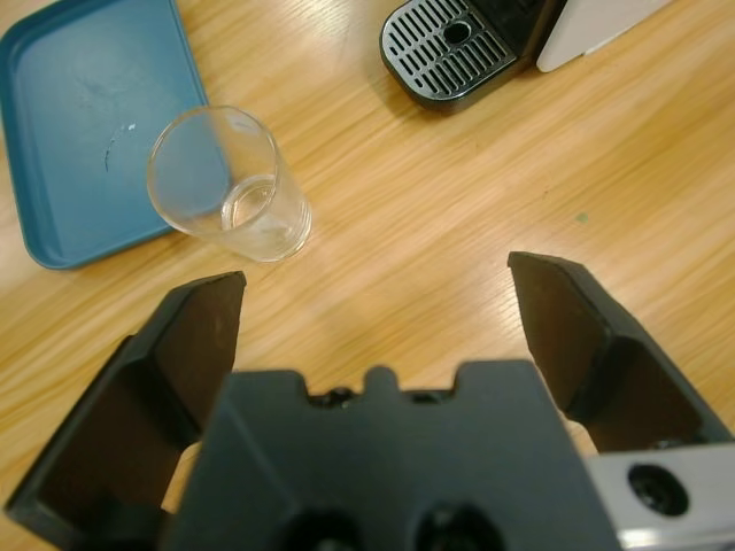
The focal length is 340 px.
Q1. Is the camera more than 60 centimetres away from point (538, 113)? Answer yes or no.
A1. no

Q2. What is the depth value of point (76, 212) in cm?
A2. 26.7

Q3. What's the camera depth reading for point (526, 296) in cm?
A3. 11.0

